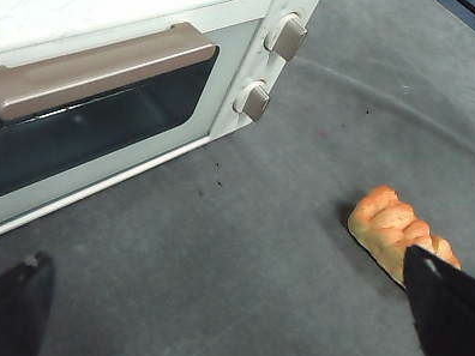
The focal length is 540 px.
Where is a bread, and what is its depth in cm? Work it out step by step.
Pixel: (400, 231)
Edges: (379, 264), (423, 220)
Span in the image = √((423 - 379)² + (264 - 220)²) = 62 px
Actual span ≈ 5.8 cm
Depth = focal length × actual span / span in the image = 540 × 5.8 / 62 = 50.5 cm
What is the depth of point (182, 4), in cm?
32.9
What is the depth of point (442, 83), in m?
0.78
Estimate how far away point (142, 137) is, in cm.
42.6
